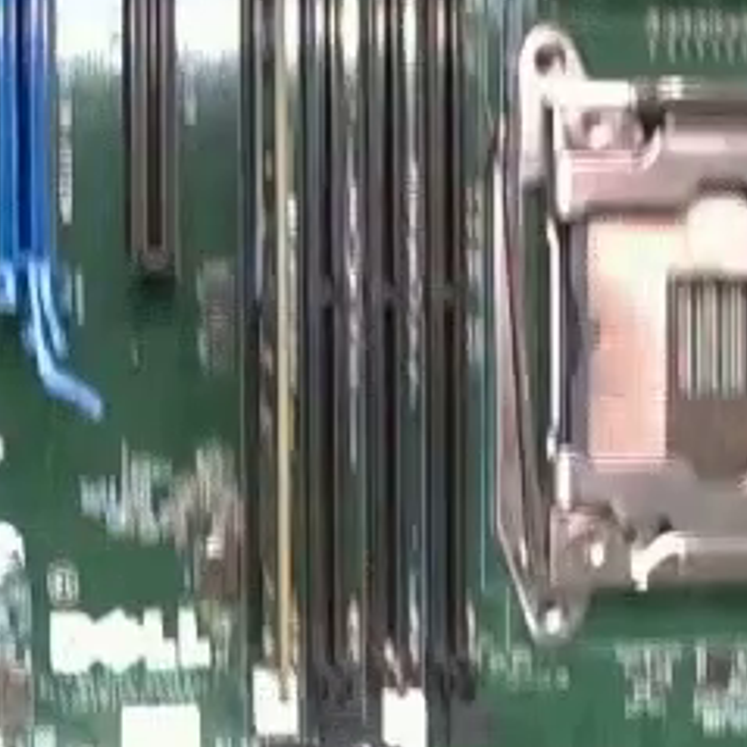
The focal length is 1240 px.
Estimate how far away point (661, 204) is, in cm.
20.7
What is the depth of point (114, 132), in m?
0.204
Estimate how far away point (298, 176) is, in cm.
20.5
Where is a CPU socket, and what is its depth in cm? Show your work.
Pixel: (701, 242)
Edges: (700, 84), (716, 584)
Size in pixels = sqrt((716 - 700)**2 + (584 - 84)**2) = 500 px
Real size ~ 8.5 cm
Distance from the camera = focal length * real size / size in pixels = 1240 * 8.5 / 500 = 21.1 cm
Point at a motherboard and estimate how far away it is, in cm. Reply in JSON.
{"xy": [332, 214], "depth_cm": 20.6}
